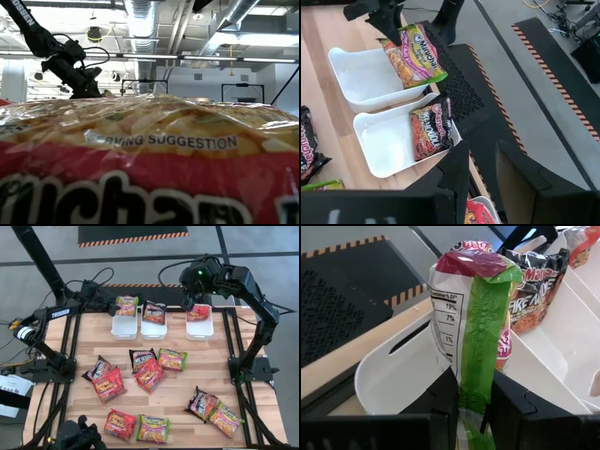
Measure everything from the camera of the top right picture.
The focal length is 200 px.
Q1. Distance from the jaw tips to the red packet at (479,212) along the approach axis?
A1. Roughly 210 millimetres

